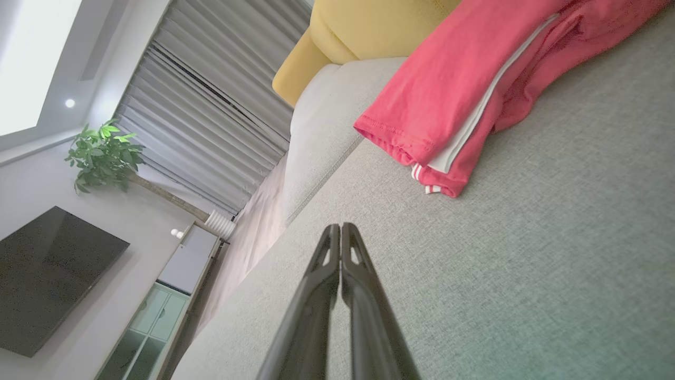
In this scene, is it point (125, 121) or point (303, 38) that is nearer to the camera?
point (303, 38)

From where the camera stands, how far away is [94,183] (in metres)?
2.74

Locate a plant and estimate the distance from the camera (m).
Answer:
(102, 155), 2.629 m

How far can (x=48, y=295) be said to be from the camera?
69.51 inches

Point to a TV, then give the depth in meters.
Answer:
(47, 279), 1.829 meters

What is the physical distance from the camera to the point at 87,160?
2609 mm

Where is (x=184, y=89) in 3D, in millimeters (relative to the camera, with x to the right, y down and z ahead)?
(-1937, -1541, 3244)

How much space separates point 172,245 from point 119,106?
1977 millimetres

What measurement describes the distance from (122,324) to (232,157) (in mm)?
2400

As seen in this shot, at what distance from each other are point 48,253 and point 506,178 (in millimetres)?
3028

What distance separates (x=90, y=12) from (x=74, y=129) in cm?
152.9

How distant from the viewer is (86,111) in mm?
3160

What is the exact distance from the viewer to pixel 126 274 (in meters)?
2.37

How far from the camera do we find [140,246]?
267.9 cm

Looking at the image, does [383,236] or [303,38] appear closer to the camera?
[383,236]

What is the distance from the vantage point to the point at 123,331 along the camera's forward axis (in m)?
1.77

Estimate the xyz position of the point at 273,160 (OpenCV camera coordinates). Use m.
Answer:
(-0.939, -0.748, 3.827)

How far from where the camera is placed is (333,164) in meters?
0.62

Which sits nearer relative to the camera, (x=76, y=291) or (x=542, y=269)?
(x=542, y=269)
